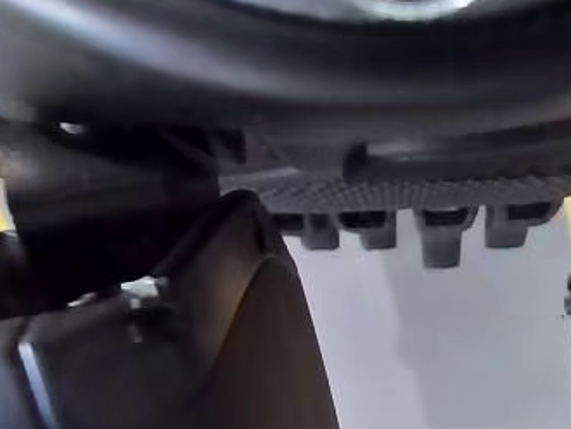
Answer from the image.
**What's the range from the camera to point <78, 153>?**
6.8 centimetres

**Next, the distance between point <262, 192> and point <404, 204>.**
2.5 centimetres

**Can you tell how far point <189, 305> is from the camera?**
5.7 centimetres

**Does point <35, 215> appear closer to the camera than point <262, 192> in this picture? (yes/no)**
yes

